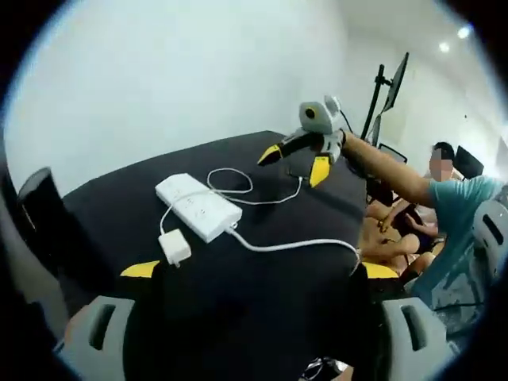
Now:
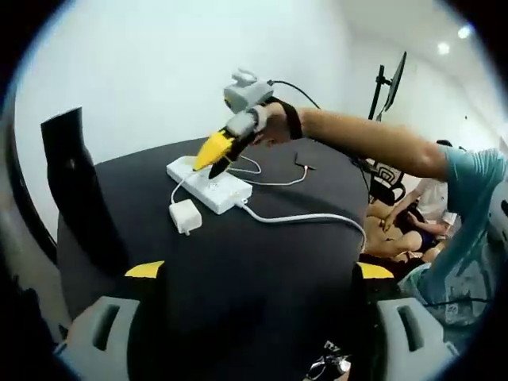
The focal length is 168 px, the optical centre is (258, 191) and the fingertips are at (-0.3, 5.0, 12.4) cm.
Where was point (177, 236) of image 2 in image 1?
[166, 265]
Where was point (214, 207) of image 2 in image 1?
[203, 236]
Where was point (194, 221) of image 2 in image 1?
[183, 252]
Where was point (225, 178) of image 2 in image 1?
[214, 203]
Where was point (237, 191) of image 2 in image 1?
[227, 217]
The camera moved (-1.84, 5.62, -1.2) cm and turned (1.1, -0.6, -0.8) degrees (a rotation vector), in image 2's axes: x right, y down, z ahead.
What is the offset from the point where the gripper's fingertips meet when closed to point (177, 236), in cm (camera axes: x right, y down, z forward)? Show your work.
Same point in image 1: (166, 265)
Lens distortion: too large to triangulate
Depth by eye: about 24.2 cm
Right of the camera: about -13.0 cm
Down from the camera: about 7.2 cm
From the fingertips = (right, down, depth) - fingertips = (-13.0, 7.2, 24.2) - (-0.3, 5.0, 12.4) = (-12.7, 2.2, 11.8) cm
Between the fingers? no
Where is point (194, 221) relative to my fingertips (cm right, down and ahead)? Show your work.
Same point in image 1: (183, 252)
Lens distortion: too large to triangulate
Depth by eye: about 25.5 cm
Right of the camera: about -10.4 cm
Down from the camera: about 4.8 cm
From the fingertips = (right, down, depth) - fingertips = (-10.4, 4.8, 25.5) - (-0.3, 5.0, 12.4) = (-10.1, -0.2, 13.1) cm
Between the fingers? no
